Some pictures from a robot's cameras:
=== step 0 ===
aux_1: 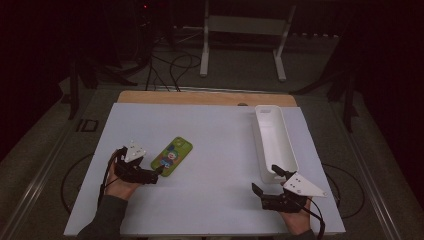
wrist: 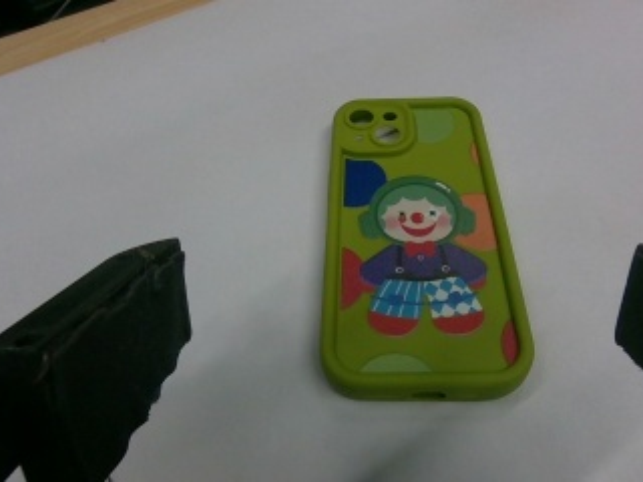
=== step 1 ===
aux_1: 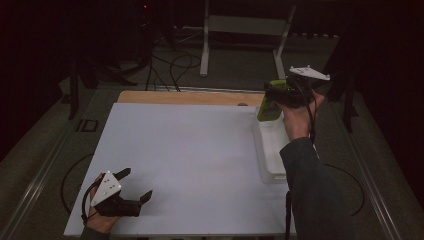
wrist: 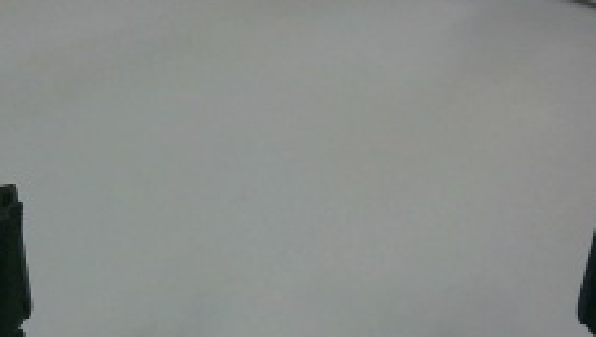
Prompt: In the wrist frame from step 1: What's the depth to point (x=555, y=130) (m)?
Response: roughly 0.290 m

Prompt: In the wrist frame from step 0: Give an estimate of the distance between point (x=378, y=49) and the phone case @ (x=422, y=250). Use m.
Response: roughly 0.160 m

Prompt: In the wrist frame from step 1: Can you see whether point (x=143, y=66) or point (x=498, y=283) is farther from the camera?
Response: point (x=143, y=66)

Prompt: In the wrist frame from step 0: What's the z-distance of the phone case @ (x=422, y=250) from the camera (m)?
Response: roughly 0.174 m

